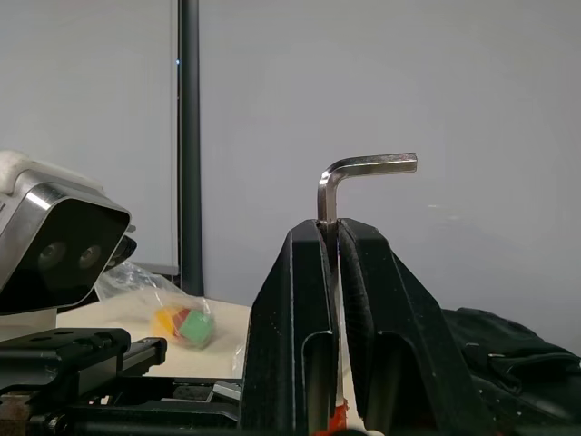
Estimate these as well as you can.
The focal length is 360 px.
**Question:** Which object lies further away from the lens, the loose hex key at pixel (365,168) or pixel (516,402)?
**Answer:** pixel (516,402)

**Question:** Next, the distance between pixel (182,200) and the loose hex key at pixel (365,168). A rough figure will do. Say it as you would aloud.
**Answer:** ninety-eight centimetres

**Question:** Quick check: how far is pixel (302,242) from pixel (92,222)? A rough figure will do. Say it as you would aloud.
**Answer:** seven centimetres

